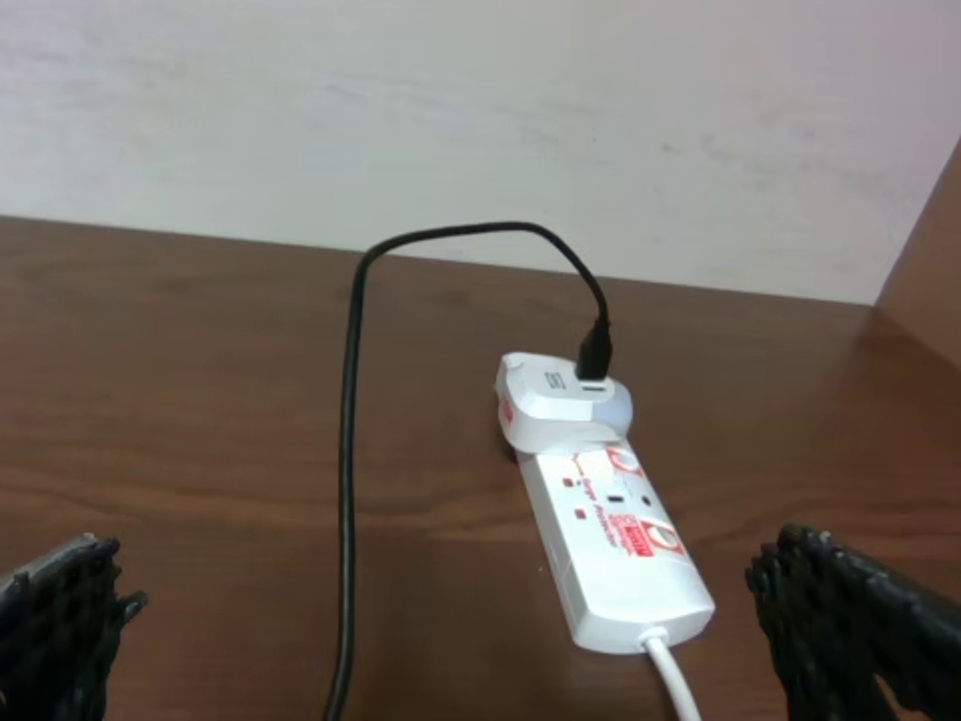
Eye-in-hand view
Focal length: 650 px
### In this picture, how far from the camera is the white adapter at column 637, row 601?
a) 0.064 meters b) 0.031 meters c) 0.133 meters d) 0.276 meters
d

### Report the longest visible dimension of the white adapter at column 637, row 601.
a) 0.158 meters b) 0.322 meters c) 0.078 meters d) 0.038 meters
a

